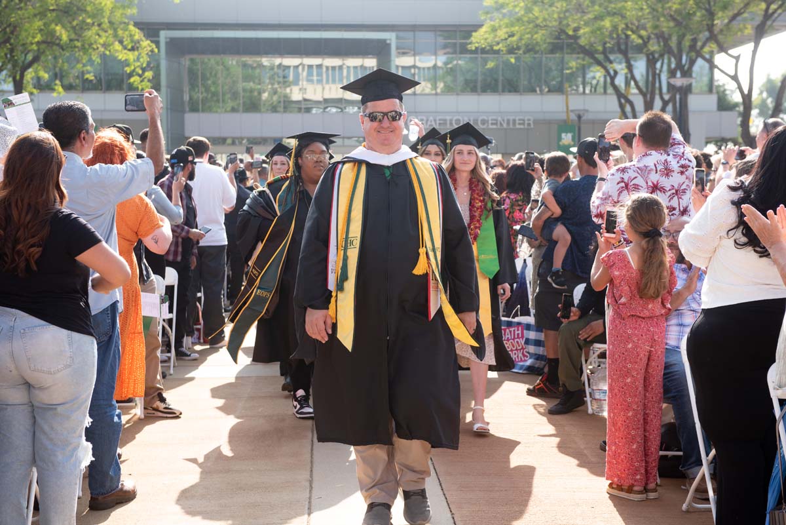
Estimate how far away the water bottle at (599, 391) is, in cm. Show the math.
Edges: (599, 367), (599, 415)
Actual span ≈ 37.0 cm
Apparent span = 415 - 367 = 48 px
Focal length ≈ 910 px
Distance from the camera = focal length × actual span / apparent span = 910 × 37.0 / 48 = 701.5 cm
